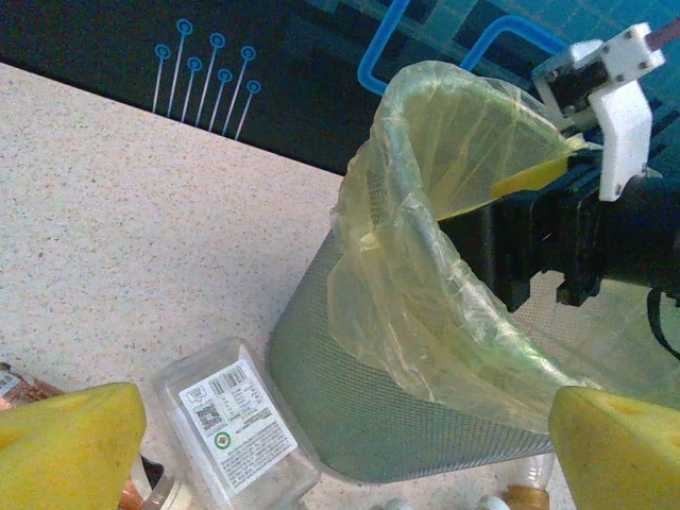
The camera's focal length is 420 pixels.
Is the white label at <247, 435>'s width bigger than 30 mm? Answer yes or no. yes
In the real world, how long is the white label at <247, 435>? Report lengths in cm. 8.3 cm
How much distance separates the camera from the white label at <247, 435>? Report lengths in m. 0.318 m
